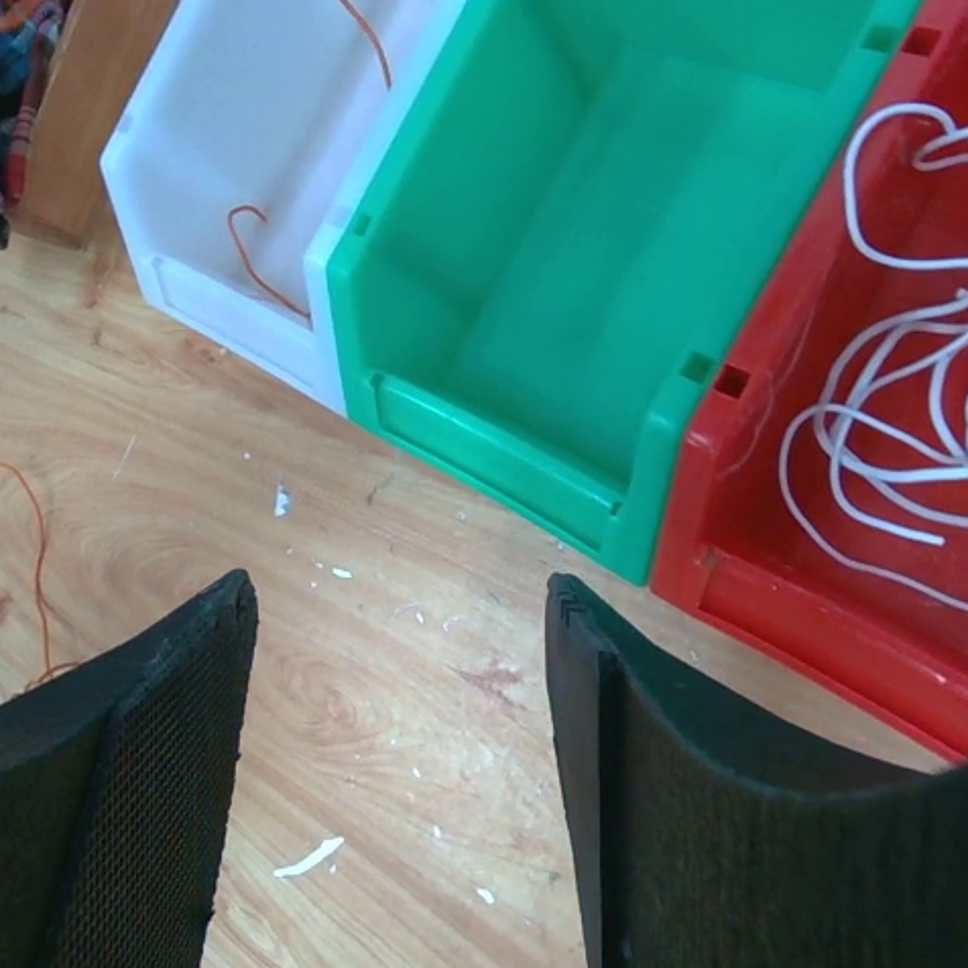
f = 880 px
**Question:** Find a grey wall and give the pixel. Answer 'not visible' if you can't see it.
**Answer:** not visible

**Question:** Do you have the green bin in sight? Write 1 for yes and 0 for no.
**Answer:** 1

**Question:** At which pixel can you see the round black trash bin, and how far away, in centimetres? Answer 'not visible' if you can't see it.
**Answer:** not visible

